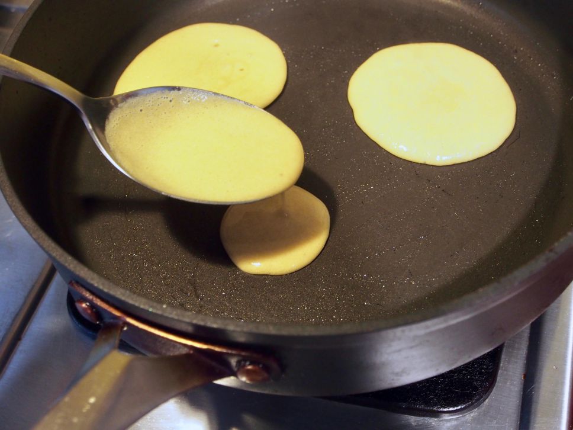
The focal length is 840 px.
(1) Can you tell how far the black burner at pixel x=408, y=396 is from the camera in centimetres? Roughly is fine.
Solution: 32 cm
